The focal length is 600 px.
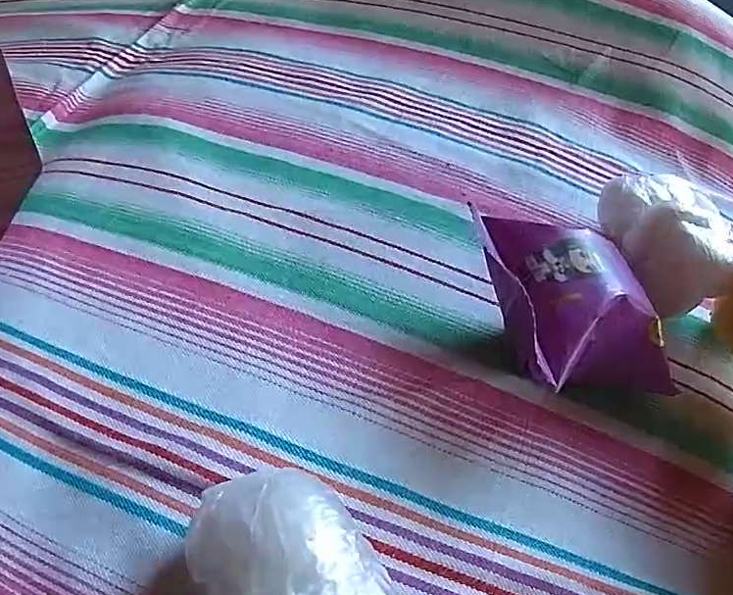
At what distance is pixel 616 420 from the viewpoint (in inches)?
6.25

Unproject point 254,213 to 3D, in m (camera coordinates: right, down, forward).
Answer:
(-0.035, -0.028, 0.193)

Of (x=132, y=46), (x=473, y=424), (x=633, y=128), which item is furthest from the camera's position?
(x=132, y=46)

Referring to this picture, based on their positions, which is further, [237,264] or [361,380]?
[237,264]

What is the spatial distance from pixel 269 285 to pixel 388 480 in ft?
0.220

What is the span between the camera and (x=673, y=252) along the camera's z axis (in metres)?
0.164

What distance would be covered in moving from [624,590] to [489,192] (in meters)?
0.140

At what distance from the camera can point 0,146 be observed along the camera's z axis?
17.2 cm

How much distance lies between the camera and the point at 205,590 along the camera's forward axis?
0.326 ft

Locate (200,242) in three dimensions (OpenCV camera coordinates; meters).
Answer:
(-0.050, -0.018, 0.182)

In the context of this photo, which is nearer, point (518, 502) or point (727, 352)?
point (518, 502)

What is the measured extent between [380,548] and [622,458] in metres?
0.073

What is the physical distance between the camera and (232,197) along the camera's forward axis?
198 mm

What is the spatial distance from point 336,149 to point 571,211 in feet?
0.289

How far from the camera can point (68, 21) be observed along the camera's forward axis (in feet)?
1.014

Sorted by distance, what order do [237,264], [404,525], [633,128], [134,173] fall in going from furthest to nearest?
[633,128]
[134,173]
[237,264]
[404,525]

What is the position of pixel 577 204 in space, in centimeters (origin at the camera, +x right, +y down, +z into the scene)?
(7.9, -3.9, 22.0)

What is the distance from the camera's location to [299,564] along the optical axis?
0.309 ft

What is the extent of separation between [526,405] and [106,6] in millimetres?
332

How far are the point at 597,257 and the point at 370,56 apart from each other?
0.172m

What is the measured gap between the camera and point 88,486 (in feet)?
0.410

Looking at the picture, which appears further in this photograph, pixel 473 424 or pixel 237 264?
pixel 237 264

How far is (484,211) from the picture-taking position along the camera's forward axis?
208 millimetres
